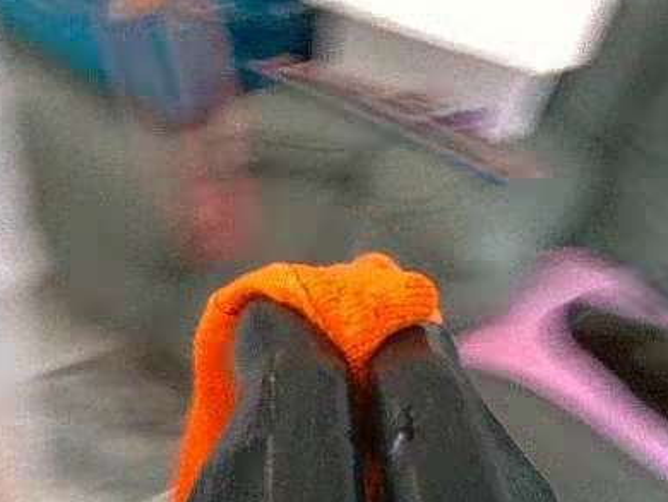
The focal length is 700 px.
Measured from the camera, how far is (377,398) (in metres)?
0.073

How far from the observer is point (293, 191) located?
35.85 inches

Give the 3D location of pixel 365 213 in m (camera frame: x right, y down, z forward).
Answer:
(0.038, -0.046, 0.879)

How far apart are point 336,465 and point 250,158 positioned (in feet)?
2.842

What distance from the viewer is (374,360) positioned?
0.080 m

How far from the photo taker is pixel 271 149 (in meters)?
0.901

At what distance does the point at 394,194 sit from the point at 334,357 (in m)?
0.803

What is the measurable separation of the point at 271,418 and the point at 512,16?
95.2 centimetres

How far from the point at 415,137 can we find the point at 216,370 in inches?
35.74

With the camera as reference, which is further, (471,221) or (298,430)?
(471,221)

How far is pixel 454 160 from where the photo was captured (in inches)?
38.01

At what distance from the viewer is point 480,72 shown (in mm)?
976

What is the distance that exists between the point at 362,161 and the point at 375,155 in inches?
1.04

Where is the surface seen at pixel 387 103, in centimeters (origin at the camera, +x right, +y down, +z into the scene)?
(7.8, -21.8, 105.0)

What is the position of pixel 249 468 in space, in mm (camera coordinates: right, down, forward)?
(-8, 20, 63)

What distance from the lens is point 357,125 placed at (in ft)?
3.172

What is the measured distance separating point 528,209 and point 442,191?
138 millimetres

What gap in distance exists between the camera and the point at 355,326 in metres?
0.083

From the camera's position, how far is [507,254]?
903 millimetres
